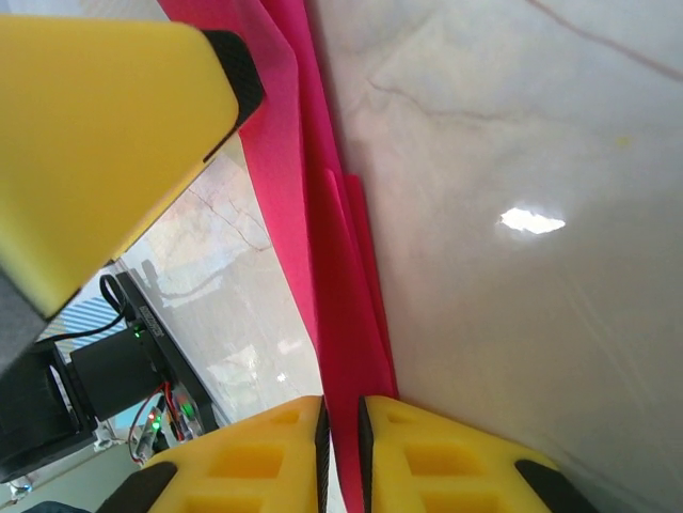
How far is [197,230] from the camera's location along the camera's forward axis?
16.8 centimetres

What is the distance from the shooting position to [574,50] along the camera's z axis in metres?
0.042

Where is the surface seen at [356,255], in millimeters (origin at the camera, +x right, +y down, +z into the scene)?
(4, 0, 79)

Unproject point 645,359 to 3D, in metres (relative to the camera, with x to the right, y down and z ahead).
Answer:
(0.035, 0.012, 0.048)

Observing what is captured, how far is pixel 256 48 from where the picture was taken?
0.260 ft

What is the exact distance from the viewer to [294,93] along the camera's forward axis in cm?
7.4

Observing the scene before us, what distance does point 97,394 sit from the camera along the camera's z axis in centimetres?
31.5

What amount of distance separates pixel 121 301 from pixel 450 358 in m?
0.384

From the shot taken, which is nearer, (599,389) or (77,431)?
(599,389)

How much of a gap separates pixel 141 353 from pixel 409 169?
334mm

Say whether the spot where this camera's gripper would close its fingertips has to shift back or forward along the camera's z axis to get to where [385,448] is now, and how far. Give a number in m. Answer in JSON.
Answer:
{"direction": "back", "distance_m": 0.027}

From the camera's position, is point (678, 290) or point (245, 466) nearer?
point (678, 290)

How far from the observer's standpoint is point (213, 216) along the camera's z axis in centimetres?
14.7

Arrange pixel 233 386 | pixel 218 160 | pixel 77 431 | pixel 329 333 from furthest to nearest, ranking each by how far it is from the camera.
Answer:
pixel 77 431 → pixel 233 386 → pixel 218 160 → pixel 329 333

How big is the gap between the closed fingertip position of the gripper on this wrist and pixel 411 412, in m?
0.020

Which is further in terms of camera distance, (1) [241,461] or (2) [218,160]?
(2) [218,160]

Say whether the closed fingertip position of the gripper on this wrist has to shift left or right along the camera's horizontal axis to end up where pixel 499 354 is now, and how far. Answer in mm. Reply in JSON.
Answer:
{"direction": "right", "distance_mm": 24}

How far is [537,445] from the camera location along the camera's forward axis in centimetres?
6.5

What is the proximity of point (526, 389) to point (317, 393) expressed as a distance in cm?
7.8

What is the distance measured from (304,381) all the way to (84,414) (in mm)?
258

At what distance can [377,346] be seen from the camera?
84mm

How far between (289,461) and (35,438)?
0.987ft

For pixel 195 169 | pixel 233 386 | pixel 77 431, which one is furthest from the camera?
pixel 77 431

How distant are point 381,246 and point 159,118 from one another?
42 mm

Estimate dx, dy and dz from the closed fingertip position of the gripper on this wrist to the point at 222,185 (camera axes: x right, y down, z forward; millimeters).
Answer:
(-37, -58, 37)

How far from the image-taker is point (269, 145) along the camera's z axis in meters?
0.089

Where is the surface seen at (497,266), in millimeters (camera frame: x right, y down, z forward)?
(23, 1, 59)
